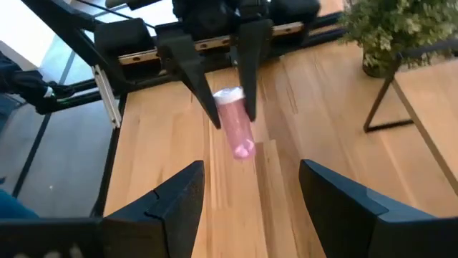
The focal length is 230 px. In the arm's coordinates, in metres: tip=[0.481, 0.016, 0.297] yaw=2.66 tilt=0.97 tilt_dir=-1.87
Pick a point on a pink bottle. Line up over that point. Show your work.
Pink bottle: pixel (230, 97)
Spot straight below the gripper: (292, 247)
Error right in the picture ≈ -0.024 m
Error up in the picture ≈ 0.080 m
Picture right, in the arm's axes = (cos(yaw), sin(yaw)) = (cos(2.66), sin(2.66)) = (-0.886, 0.463)
Picture up, in the arm's axes = (-sin(yaw), cos(yaw)) = (-0.463, -0.886)
Move = error right × picture right + error up × picture up = -0.024 × (-0.886, 0.463) + 0.080 × (-0.463, -0.886) = (-0.016, -0.082) m
New position = tip + move = (0.481, 0.016) + (-0.016, -0.082) = (0.465, -0.066) m
Length of the move = √((-0.016)² + (-0.082)²) = 0.084 m
Lined up to begin with (within 0.02 m)? 0.084 ≥ 0.02, so no
